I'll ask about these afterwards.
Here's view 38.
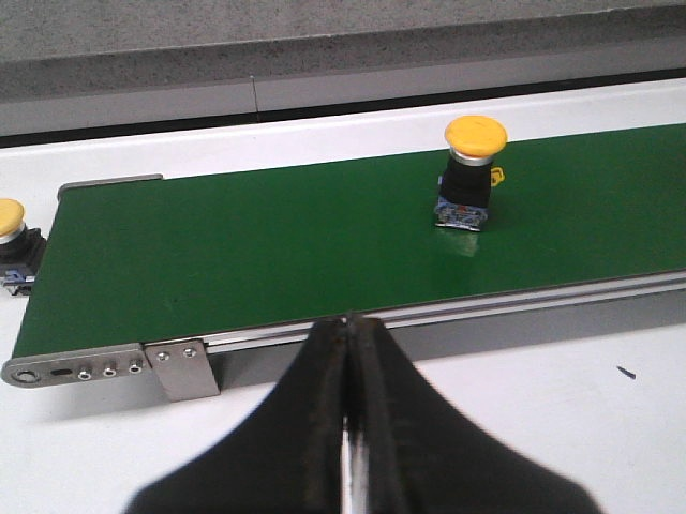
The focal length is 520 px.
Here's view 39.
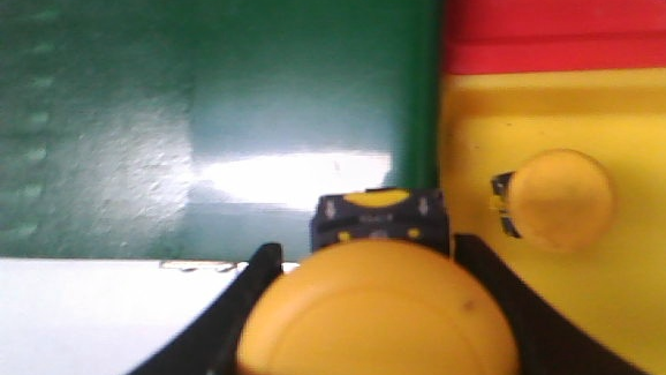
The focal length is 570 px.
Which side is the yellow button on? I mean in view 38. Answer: Right
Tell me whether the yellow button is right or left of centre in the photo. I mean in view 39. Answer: Right
